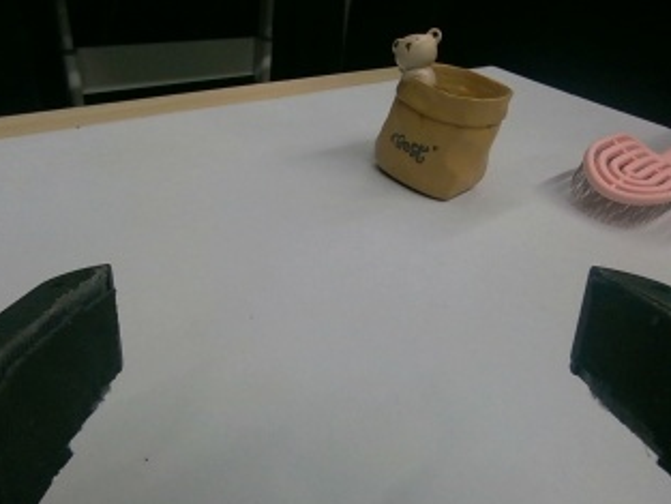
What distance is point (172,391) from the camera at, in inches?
7.4 in.
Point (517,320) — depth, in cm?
25.9 cm.
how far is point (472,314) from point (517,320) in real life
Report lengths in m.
0.025 m.
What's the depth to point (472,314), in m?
0.258 m.
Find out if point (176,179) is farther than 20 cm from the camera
Yes.
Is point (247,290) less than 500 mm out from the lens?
Yes.
